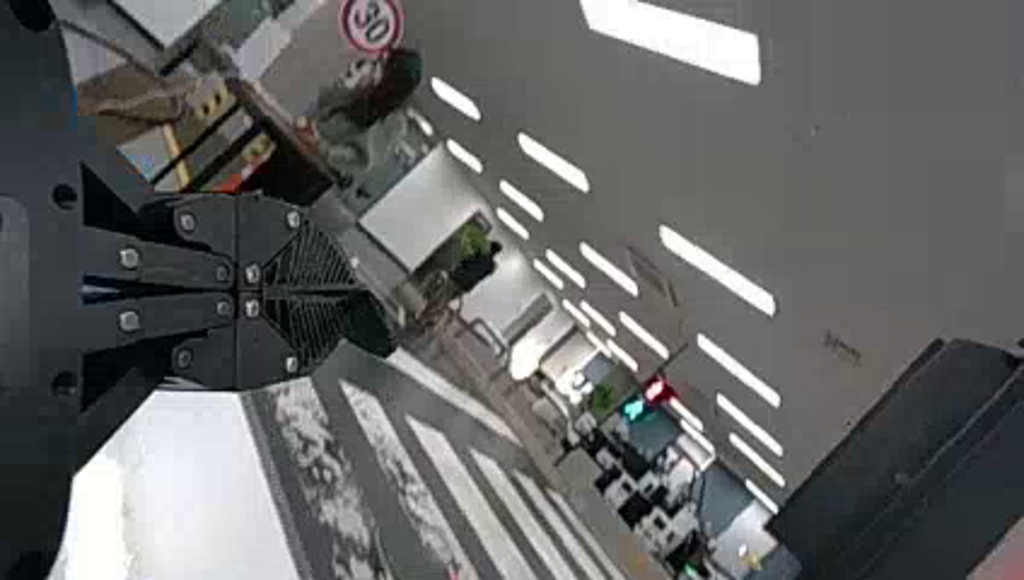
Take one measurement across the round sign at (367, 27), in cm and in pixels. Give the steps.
True size ≈ 40.3 cm
Edge pixels: (341, 27), (402, 27)
Size in pixels = 402 − 341 = 61 px
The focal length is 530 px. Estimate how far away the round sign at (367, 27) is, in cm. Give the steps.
Depth = focal length × true size ÷ size in pixels = 530 × 40.3 ÷ 61 = 350.1 cm
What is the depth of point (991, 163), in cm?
192.2
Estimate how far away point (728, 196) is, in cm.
349.6
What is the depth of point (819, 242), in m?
3.09
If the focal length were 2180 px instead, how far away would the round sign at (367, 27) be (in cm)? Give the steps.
Depth = focal length × true size ÷ size in pixels = 2180 × 40.3 ÷ 61 = 1440.2 cm
